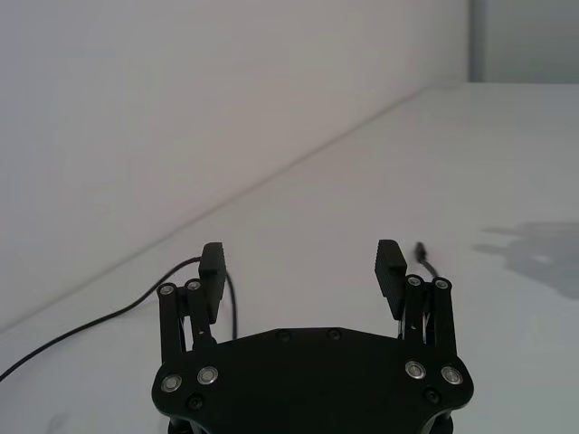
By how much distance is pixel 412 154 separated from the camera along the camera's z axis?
1.839ft

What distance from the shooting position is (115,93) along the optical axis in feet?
1.48

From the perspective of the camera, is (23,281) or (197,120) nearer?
(23,281)

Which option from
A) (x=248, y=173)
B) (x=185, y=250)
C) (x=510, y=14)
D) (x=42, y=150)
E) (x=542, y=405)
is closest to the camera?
(x=542, y=405)

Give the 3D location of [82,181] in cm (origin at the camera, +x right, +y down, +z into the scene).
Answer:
(-26.5, -4.8, 45.5)

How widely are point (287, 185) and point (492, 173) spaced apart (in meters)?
0.30

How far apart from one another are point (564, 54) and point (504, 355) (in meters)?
0.80

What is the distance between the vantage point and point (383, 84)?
0.77 m

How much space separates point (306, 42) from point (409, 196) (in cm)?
34.1

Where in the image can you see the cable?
(92, 323)

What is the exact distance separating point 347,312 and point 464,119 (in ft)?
1.54

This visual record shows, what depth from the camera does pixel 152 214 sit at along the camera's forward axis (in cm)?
52.8

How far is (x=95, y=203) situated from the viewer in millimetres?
473

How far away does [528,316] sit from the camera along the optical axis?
26.2 centimetres

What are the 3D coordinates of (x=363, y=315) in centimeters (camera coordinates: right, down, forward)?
(6.7, 8.6, 31.8)

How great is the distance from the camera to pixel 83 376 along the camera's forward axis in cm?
35.3

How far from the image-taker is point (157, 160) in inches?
20.09

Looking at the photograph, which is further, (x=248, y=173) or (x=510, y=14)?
(x=510, y=14)
